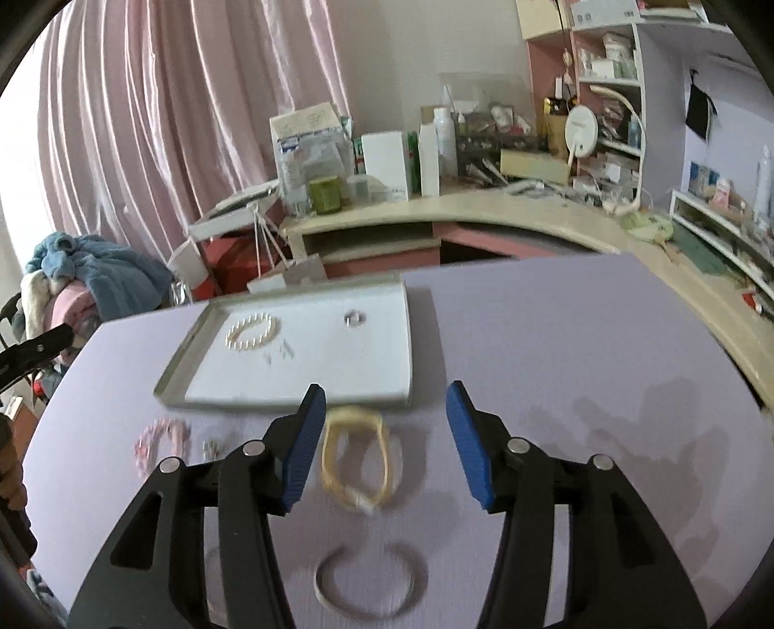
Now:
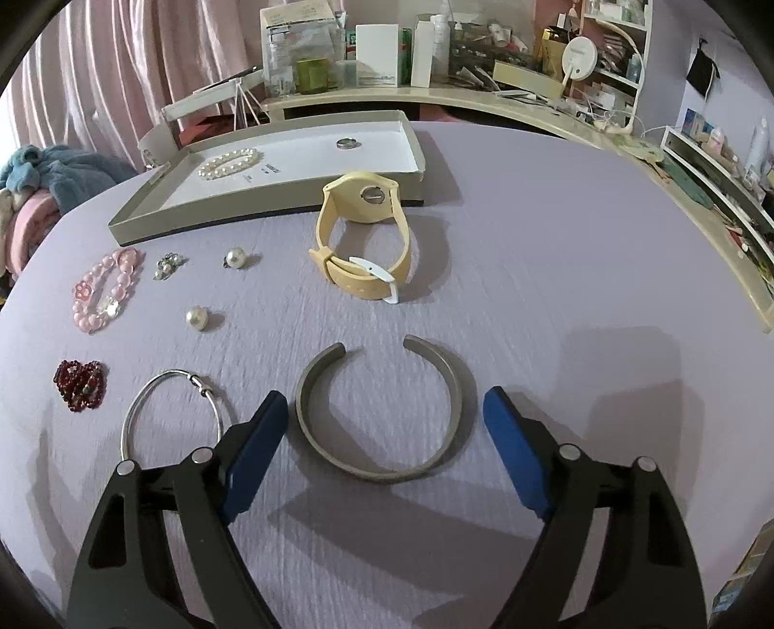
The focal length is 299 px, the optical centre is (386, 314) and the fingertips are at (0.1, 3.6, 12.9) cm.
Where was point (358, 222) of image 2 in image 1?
[357, 438]
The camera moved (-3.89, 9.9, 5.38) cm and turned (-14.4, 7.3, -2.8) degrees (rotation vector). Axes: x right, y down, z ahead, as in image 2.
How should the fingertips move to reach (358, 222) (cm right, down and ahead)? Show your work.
Match in image 1: (357, 438)
Lens distortion: too large to triangulate
Depth by eye ≈ 19.4 cm
Right of the camera ≈ -1.9 cm
Down from the camera ≈ -6.2 cm
Offset = (right, down, depth) - fingertips = (-1.9, -6.2, 19.4) - (0.1, 3.6, 12.9) = (-2.0, -9.8, 6.5) cm
Between the fingers? no
